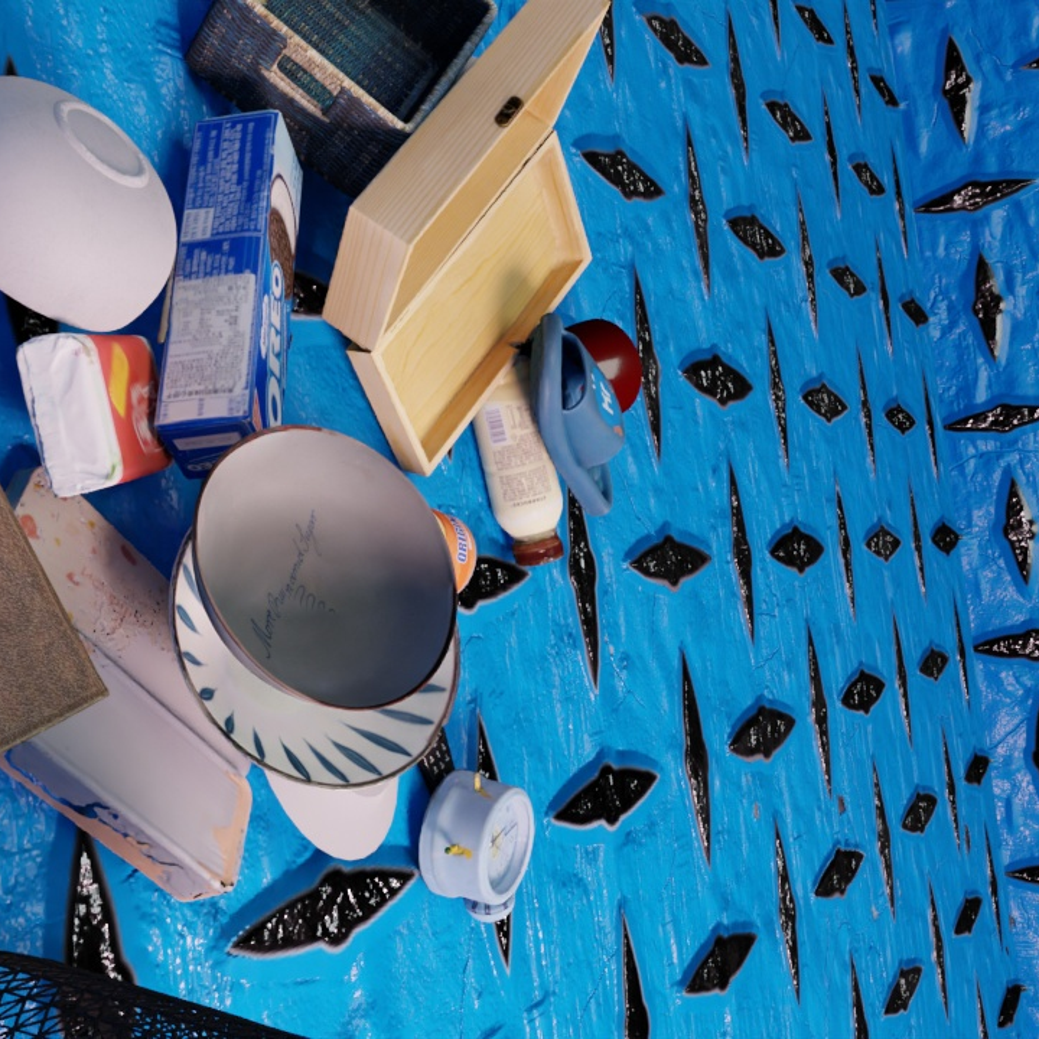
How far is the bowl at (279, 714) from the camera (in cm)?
73.1
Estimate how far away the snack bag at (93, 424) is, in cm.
67.7
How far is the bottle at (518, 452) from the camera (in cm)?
104.2
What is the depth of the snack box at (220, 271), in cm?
75.6
